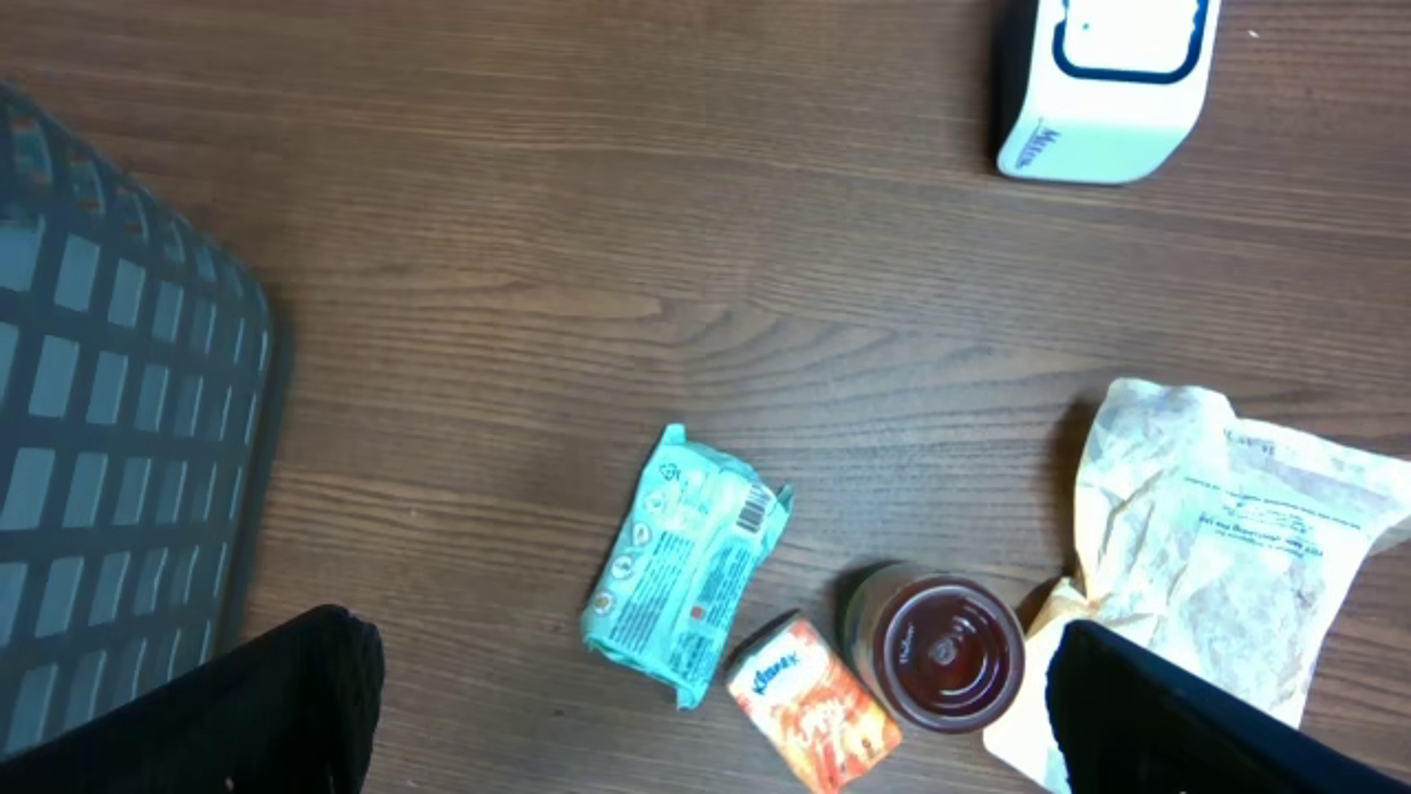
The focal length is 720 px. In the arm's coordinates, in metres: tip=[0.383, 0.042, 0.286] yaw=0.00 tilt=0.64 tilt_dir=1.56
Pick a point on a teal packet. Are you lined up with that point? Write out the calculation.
Teal packet: pixel (708, 517)
Spot straight below the gripper: (701, 564)
Error right in the picture ≈ 0.004 m
Error up in the picture ≈ 0.023 m
Picture right, in the arm's axes = (cos(yaw), sin(yaw)) = (cos(0.00), sin(0.00)) = (1.000, 0.000)
Picture up, in the arm's axes = (-sin(yaw), cos(yaw)) = (0.000, 1.000)
Move = error right × picture right + error up × picture up = 0.004 × (1.000, 0.000) + 0.023 × (0.000, 1.000) = (0.004, 0.023) m
Goal = tip + move = (0.383, 0.042) + (0.004, 0.023) = (0.387, 0.065) m
Length of the move = √(0.004² + 0.023²) = 0.023 m
Lined up (within 0.02 m)? 0.023 ≥ 0.02, so no
